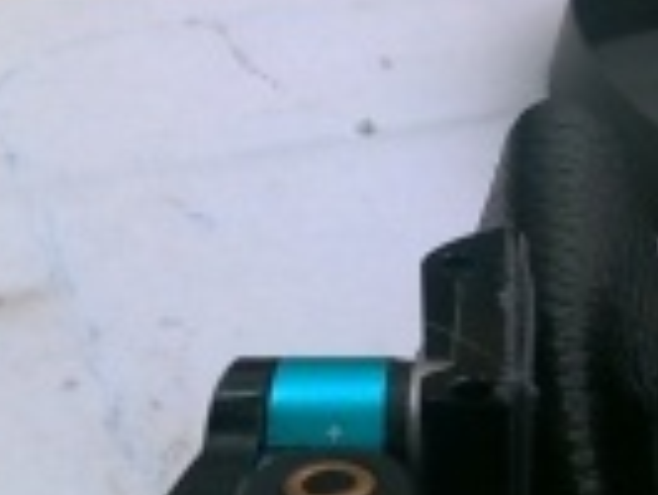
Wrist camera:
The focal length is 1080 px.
- What's the range from the camera to the surface at (338, 269)? A rough figure will do.
- About 265 millimetres.
- Which is further into the scene, the surface at (591, 91) or the surface at (230, 344)?
- The surface at (591, 91).
- I want to know how far the surface at (230, 344) is from the surface at (91, 160). A rough figure will do.
- About 72 millimetres.
